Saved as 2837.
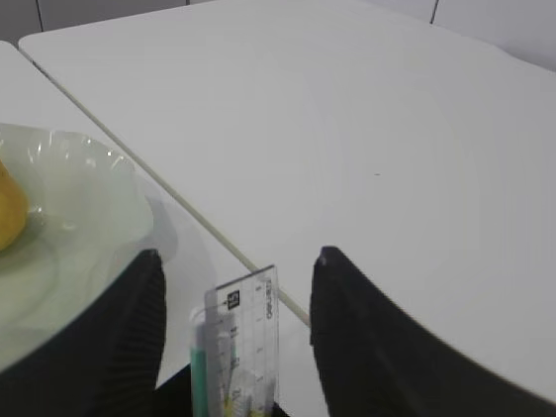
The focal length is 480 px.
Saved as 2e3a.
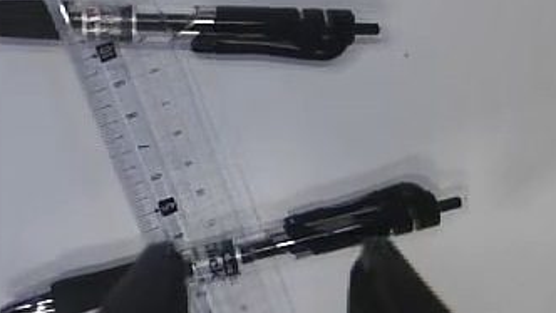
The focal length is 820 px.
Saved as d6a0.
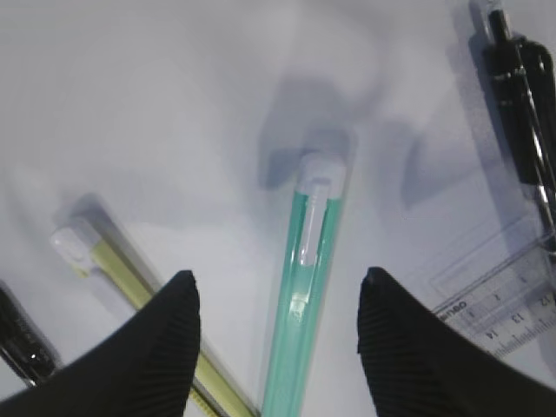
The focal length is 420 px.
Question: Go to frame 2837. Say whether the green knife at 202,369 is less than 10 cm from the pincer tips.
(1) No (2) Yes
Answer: (2) Yes

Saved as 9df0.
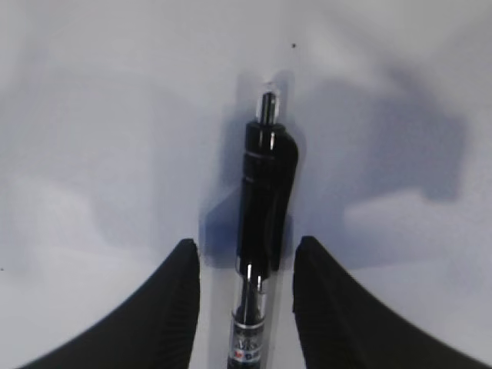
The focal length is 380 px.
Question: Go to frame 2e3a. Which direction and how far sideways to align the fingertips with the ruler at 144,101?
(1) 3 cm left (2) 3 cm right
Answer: (1) 3 cm left

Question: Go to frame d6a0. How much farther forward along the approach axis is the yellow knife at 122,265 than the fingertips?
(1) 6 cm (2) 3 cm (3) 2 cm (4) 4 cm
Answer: (4) 4 cm

